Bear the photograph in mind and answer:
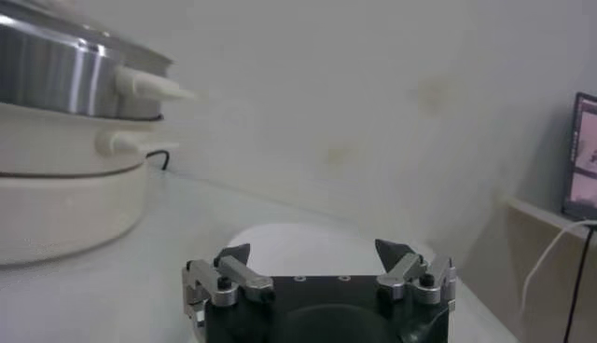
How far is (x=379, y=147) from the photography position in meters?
0.674

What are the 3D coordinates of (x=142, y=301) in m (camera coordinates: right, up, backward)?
(-0.149, -0.117, -0.287)

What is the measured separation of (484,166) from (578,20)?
0.346 m

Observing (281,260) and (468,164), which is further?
(468,164)

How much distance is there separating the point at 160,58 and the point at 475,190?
0.684 m

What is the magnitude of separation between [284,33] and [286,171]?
289mm

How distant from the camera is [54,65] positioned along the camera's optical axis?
0.239m

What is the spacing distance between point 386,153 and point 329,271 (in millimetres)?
339

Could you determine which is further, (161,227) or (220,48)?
(220,48)

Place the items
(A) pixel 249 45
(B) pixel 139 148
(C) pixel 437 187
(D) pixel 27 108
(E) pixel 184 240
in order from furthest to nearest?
1. (C) pixel 437 187
2. (A) pixel 249 45
3. (E) pixel 184 240
4. (B) pixel 139 148
5. (D) pixel 27 108

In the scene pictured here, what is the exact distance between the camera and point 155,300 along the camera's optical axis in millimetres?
293

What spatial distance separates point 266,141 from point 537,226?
0.666 m

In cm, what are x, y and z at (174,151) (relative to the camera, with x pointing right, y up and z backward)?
(-27.2, 5.6, -66.3)

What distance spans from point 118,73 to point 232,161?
392 mm

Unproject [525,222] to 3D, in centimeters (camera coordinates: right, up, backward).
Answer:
(53.0, -10.6, -71.7)

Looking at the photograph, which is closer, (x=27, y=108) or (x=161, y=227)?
(x=27, y=108)

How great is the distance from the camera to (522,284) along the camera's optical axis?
0.745 meters

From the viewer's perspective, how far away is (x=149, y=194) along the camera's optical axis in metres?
0.529

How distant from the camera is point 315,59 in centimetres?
63.5

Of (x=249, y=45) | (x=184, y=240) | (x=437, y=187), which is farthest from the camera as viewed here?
(x=437, y=187)

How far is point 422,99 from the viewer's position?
656 millimetres

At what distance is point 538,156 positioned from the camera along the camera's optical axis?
0.691m

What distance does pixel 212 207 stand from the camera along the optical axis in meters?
0.554
